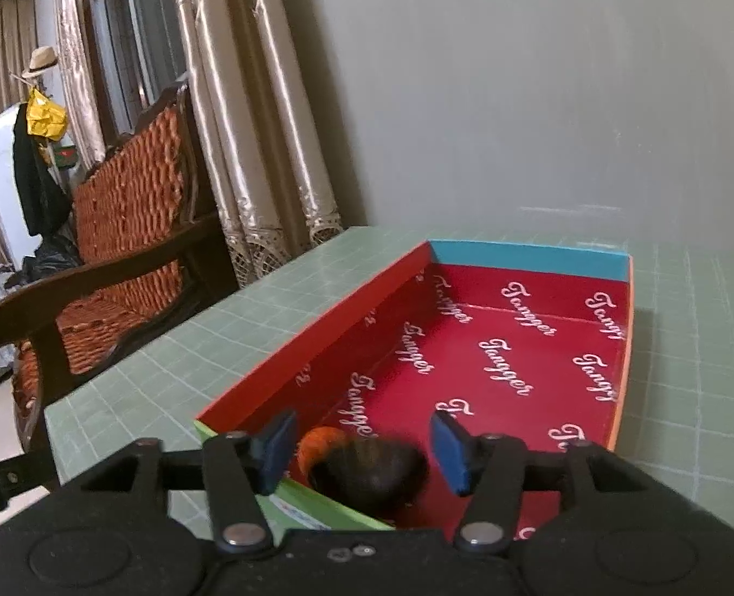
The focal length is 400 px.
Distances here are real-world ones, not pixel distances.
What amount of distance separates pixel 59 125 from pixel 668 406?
257.0 cm

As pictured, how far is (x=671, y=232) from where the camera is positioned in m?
0.39

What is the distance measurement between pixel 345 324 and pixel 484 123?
0.40 m

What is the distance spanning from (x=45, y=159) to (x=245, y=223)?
1.99m

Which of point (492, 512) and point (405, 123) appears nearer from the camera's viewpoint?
point (492, 512)

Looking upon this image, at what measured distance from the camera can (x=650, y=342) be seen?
0.23 m

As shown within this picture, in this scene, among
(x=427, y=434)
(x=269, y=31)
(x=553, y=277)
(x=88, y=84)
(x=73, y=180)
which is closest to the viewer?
(x=427, y=434)

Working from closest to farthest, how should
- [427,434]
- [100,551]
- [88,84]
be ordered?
[100,551] → [427,434] → [88,84]

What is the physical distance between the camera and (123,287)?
1139mm

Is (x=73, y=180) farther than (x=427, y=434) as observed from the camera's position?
Yes

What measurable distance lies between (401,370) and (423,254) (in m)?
0.10

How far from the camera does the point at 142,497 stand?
6.1 centimetres

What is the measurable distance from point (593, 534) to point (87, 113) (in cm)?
210.5

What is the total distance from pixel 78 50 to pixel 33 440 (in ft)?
5.91

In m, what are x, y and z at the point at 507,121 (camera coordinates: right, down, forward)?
(0.184, -0.235, 0.476)

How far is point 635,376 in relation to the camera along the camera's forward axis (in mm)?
207

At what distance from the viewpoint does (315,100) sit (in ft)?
2.17

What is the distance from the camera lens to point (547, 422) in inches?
7.67

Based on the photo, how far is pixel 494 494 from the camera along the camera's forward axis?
6.6 centimetres

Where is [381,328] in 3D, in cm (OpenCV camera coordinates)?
(1.0, 2.1, 28.1)

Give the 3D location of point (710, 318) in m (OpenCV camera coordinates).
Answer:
(0.270, 0.011, 0.231)

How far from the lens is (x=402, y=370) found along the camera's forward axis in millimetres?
267

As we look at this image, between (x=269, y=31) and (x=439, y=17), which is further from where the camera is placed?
(x=269, y=31)
